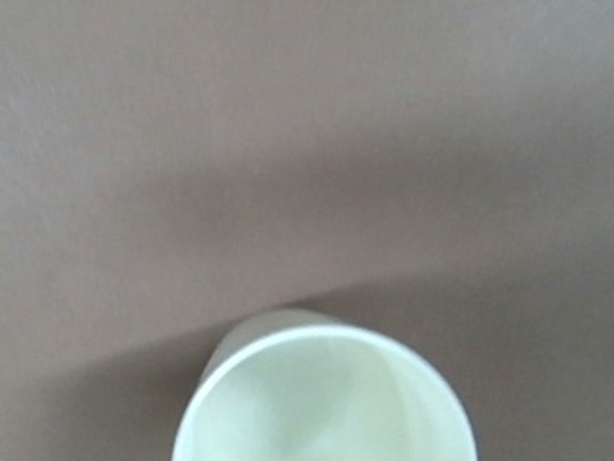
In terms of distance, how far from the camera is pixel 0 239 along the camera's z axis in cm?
25.2

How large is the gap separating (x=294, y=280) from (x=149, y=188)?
0.06m

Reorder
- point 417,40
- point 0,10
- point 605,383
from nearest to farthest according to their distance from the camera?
point 0,10 < point 417,40 < point 605,383

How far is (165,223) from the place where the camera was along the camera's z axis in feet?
0.85

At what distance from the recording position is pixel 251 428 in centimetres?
26.3

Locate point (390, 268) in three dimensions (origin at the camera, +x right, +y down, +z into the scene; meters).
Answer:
(0.028, 0.014, 0.274)

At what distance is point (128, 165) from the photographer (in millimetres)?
257

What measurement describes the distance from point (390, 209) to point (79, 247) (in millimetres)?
110

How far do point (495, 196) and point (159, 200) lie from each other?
0.12 meters

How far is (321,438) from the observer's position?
264 mm

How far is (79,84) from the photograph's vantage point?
25.2 cm

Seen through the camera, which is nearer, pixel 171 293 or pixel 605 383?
pixel 171 293

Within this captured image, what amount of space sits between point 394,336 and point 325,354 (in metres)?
0.03

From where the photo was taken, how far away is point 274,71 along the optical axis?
262 mm

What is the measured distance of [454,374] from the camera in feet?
0.92

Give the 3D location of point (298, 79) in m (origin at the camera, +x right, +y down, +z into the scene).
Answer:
(-0.004, -0.052, 0.264)

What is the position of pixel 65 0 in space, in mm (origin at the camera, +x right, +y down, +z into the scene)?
(-82, -78, 249)

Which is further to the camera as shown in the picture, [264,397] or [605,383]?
[605,383]

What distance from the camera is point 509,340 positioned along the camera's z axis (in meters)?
0.28

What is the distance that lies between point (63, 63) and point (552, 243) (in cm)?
18.3

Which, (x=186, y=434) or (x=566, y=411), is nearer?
(x=186, y=434)

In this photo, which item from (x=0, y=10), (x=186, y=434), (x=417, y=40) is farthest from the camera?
(x=417, y=40)
